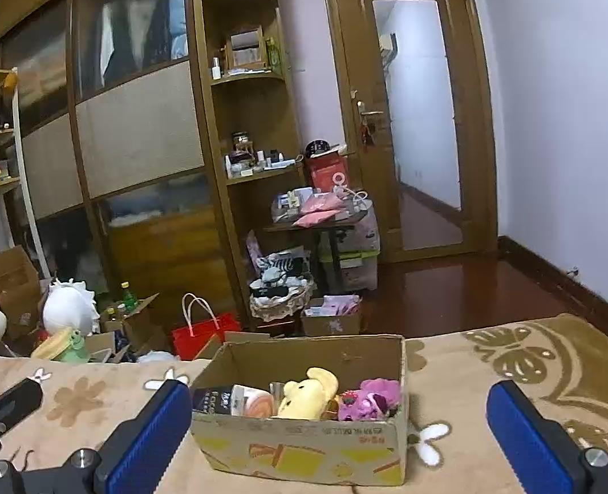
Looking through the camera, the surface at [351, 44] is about 5.9 ft away.
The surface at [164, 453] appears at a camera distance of 0.3 ft.
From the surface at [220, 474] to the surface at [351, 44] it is 6.8 ft.
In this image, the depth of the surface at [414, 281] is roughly 6.3 ft.
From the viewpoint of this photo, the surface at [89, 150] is 4.7 ft away.
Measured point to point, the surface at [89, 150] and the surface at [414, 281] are 6.1 ft apart.
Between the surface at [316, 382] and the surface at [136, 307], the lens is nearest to the surface at [316, 382].
